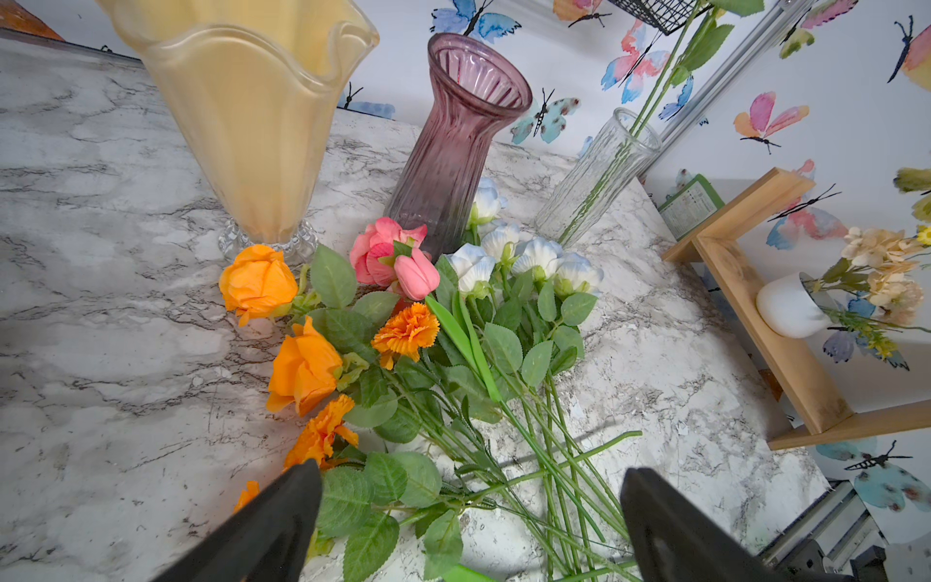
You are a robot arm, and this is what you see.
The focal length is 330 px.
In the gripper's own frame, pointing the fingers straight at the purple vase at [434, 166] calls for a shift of 1.4 inches left and 1.9 inches up.
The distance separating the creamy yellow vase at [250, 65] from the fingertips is 8.3 inches.
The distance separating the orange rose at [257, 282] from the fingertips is 10.5 inches.
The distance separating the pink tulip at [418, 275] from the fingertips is 8.8 inches.
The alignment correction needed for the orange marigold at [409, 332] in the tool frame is 2.1 inches left and 2.6 inches down.
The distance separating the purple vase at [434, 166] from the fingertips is 11.4 inches.
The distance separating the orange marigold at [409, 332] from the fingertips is 7.8 inches.
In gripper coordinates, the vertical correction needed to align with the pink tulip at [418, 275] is 1.3 inches down.
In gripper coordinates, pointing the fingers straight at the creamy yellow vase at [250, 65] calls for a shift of 4.5 inches left and 4.4 inches up.
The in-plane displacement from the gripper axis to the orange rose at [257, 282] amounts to 7.2 inches left and 1.1 inches down.
